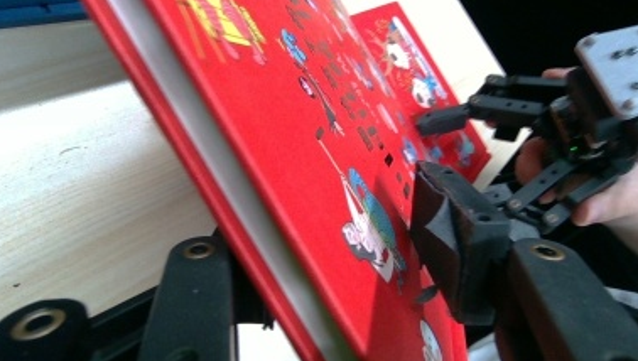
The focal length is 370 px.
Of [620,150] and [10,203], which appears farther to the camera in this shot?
[620,150]

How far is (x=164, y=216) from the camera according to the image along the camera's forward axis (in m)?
0.19

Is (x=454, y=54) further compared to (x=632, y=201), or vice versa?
(x=454, y=54)

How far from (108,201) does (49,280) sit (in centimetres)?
4.2

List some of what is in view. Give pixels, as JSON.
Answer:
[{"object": "big red picture book", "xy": [301, 140]}]

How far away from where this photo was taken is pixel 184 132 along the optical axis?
68 millimetres

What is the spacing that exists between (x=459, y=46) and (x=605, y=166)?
263mm

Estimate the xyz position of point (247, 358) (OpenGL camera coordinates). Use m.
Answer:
(-0.038, -0.094, -0.194)

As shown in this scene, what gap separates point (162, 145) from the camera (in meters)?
0.20

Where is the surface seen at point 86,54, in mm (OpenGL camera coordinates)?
(-126, 69, -196)

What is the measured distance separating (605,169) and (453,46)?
0.26m

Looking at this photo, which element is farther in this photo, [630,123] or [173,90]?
[630,123]

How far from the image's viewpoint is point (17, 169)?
163 millimetres

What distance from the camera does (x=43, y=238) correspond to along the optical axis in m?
0.16

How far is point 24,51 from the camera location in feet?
0.59

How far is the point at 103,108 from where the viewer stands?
19.2cm

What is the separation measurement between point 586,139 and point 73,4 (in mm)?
306

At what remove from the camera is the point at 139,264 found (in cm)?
17.9
